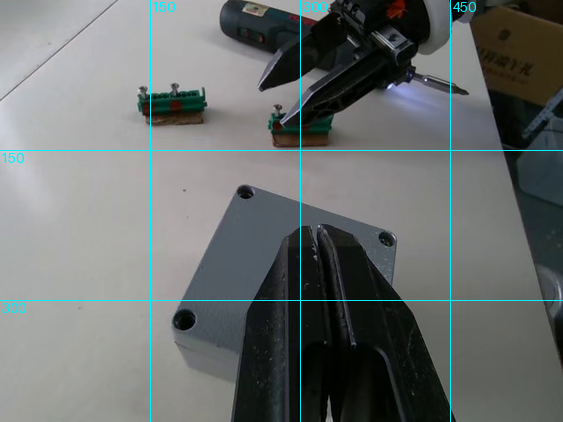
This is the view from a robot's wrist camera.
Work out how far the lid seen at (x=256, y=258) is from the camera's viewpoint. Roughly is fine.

6 inches.

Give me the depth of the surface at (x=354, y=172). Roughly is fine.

10 inches.

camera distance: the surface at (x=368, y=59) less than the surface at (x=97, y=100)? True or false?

True.

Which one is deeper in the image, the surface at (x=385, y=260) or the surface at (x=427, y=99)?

The surface at (x=427, y=99).

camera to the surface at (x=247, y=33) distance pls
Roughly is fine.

13 inches.

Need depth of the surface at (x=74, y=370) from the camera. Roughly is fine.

6 inches.

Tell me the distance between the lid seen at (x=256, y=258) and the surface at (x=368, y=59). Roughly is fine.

6 inches.

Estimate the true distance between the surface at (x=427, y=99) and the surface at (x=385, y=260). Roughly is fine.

10 inches.

